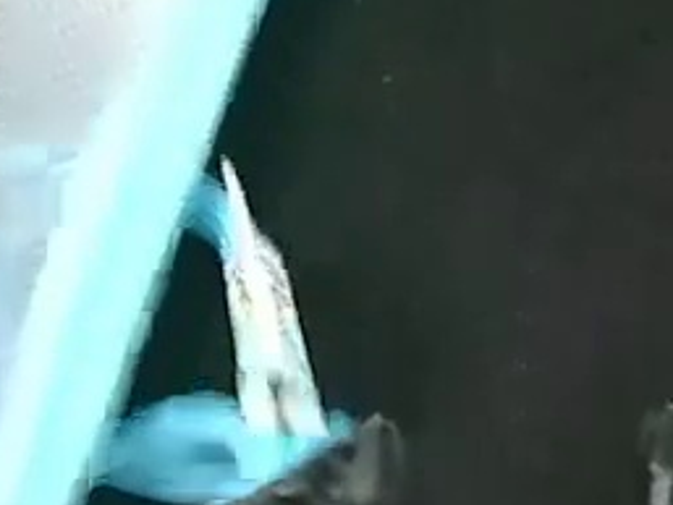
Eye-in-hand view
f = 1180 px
Q: What's the z-distance of the point at (498,357) from the camera?
[a] 0.092 meters
[b] 0.193 meters
[c] 0.044 meters
[d] 0.405 meters
A: [b] 0.193 meters
Q: Let me check the distance from the point at (323,372) to the point at (577,351).
[a] 0.042 meters
[b] 0.023 meters
[c] 0.013 meters
[d] 0.007 meters
A: [a] 0.042 meters
Q: Now find how far the point at (530,134) is from the point at (498,357).
[a] 0.076 meters
[b] 0.027 meters
[c] 0.054 meters
[d] 0.038 meters
A: [d] 0.038 meters
Q: Guess how far the point at (511,375) is from the lens.
[a] 0.366 meters
[b] 0.193 meters
A: [b] 0.193 meters
